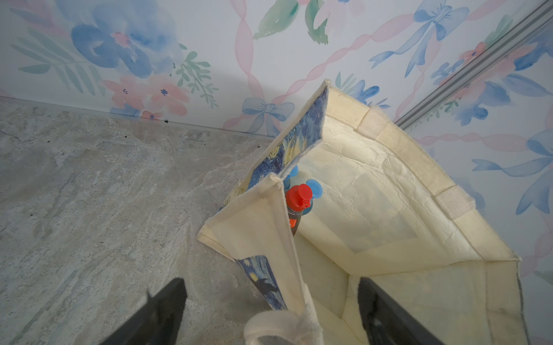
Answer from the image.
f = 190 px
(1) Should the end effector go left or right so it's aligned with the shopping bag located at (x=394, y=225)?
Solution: Right
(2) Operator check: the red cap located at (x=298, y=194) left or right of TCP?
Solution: Right
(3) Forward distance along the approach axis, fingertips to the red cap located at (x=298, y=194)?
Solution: Roughly 13.8cm
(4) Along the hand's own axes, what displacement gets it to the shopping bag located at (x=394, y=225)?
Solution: 21.9cm right, 14.3cm down and 20.8cm forward
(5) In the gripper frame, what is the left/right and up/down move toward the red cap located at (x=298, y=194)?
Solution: 3.2cm right and 3.8cm down
